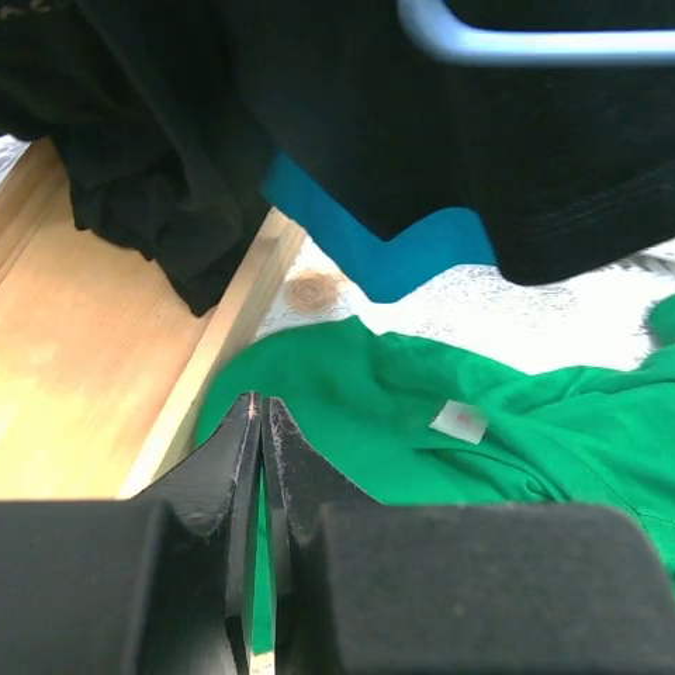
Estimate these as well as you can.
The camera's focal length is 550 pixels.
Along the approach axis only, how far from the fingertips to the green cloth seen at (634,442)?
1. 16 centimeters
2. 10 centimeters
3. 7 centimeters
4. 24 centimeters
3

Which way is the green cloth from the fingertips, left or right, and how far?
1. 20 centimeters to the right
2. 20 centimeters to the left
1

